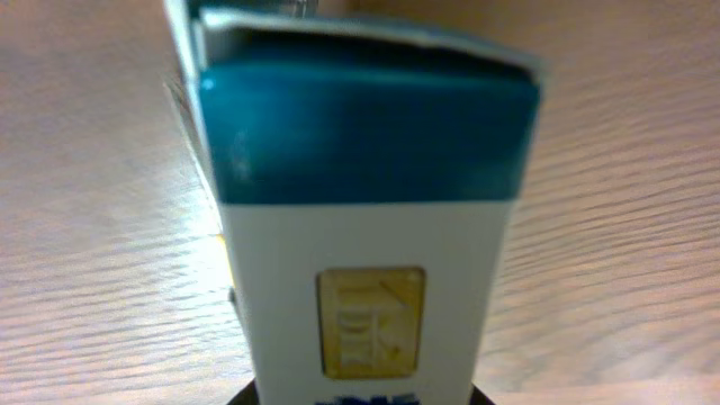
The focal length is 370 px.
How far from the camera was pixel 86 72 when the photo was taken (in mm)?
108

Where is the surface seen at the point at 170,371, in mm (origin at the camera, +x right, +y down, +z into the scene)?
(-88, 80, 170)

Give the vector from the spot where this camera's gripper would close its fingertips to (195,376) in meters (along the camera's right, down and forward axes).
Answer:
(-0.076, 0.048, 0.077)

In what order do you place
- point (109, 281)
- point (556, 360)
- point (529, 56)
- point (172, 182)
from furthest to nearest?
point (556, 360), point (109, 281), point (172, 182), point (529, 56)

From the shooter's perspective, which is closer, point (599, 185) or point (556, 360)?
point (599, 185)

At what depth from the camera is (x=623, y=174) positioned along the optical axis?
0.403 ft

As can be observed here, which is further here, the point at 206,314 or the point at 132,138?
the point at 206,314

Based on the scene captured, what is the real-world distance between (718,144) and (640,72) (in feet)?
0.131

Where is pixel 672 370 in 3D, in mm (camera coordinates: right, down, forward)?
(147, 79, 169)

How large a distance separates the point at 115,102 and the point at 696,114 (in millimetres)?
181

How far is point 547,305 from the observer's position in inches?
5.91

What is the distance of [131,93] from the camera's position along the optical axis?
111 millimetres

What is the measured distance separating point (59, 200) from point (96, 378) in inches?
3.86

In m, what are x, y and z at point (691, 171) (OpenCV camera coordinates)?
(0.113, -0.010, 0.122)

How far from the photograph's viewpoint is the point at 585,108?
0.369ft

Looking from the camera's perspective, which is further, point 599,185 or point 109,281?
point 109,281

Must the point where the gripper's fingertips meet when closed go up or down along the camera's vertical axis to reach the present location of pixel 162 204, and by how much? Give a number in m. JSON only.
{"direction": "up", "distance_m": 0.034}

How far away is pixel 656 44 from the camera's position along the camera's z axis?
10.4 centimetres

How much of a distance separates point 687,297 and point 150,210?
8.38 inches

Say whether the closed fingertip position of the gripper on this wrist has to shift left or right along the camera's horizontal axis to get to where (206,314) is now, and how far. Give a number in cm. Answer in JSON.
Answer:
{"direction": "left", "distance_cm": 6.3}

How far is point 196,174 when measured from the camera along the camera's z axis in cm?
12.3

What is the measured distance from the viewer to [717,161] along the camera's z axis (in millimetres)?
120

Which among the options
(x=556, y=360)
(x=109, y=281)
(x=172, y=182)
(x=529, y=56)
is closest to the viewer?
(x=529, y=56)

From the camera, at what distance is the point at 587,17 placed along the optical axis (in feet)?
0.330

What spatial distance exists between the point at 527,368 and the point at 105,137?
0.195m

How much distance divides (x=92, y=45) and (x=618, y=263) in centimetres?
19.4

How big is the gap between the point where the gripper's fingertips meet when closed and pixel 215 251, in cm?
7.0
